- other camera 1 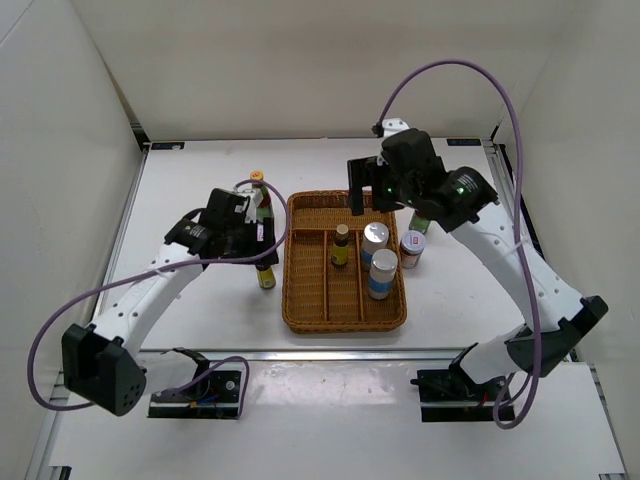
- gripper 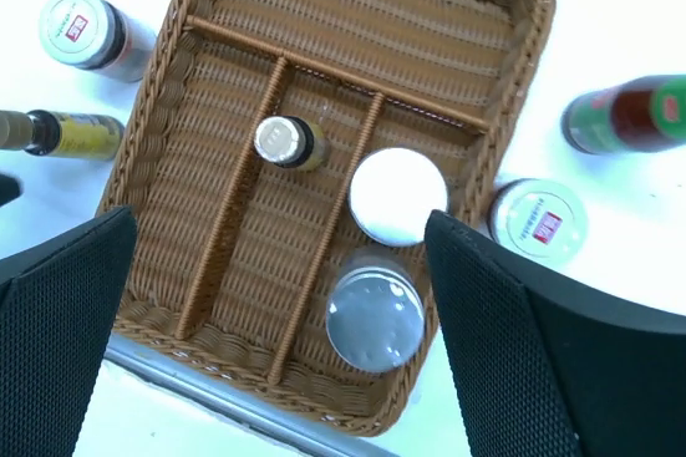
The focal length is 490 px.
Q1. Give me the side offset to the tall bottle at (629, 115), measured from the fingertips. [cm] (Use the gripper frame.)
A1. right: 22.2 centimeters

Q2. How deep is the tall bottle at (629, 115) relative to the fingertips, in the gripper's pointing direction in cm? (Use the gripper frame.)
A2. ~14.5 centimeters

